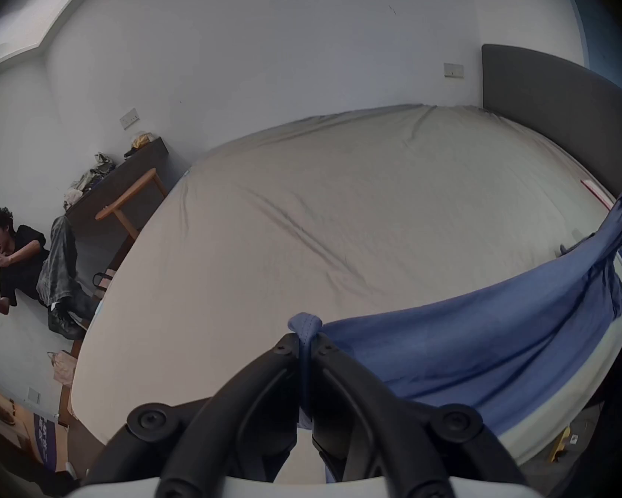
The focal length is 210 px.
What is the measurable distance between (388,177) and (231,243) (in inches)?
16.57

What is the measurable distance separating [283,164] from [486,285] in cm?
67.3

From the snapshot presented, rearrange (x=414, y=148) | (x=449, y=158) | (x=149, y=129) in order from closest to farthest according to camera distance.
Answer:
(x=449, y=158) < (x=414, y=148) < (x=149, y=129)

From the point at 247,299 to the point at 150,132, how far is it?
4.907 feet

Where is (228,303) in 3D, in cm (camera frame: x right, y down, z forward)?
(-14.4, 9.6, 34.5)

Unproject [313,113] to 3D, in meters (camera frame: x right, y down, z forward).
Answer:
(0.022, -0.811, 1.094)

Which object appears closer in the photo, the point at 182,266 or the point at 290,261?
the point at 290,261

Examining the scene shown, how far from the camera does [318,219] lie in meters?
0.444

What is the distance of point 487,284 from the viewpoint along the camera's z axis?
0.258m

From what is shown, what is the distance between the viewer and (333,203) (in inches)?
18.67

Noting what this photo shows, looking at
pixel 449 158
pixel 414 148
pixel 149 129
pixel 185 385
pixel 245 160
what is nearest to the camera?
pixel 185 385

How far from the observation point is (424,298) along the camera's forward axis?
27.7 cm

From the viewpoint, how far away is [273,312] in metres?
0.317

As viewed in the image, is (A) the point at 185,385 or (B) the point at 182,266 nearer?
(A) the point at 185,385

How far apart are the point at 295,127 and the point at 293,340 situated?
1.160 metres

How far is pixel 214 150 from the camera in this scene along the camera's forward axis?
1.123m

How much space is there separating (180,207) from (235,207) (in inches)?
11.55

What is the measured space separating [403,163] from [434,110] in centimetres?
81.7

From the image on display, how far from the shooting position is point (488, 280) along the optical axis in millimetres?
261

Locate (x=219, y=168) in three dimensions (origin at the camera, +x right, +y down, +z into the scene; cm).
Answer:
(-40.5, -35.5, 83.8)

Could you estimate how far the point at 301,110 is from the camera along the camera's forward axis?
3.548ft

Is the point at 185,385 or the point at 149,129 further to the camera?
the point at 149,129

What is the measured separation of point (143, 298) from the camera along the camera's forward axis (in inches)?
15.60
